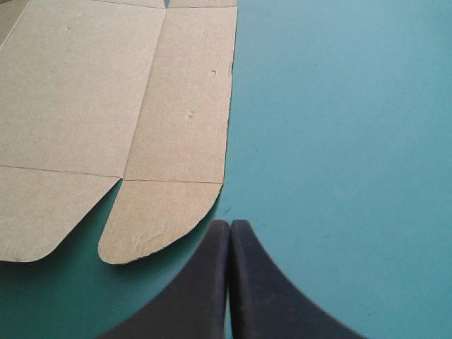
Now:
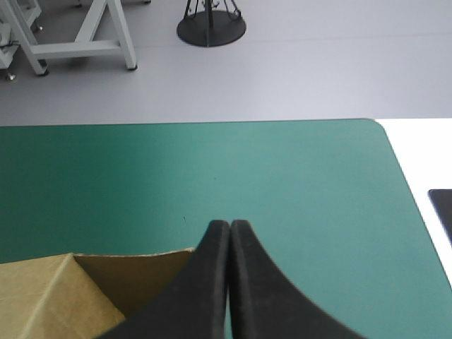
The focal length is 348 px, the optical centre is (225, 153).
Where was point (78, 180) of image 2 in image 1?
out of view
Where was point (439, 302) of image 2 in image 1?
out of view
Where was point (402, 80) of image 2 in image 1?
out of view
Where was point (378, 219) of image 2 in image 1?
out of view
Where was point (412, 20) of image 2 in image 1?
out of view
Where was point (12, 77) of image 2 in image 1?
out of view
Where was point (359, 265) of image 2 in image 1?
[383, 21]
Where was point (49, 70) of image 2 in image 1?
out of view
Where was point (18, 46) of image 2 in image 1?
out of view
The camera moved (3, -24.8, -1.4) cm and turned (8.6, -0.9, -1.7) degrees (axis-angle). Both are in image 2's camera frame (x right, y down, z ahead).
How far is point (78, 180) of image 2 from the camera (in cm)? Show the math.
Match in image 1: out of view, so can't triangulate
Estimated depth ≈ 60.6 cm
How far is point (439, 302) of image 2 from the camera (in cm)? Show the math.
Match in image 1: out of view, so can't triangulate
Estimated depth ≈ 44.3 cm
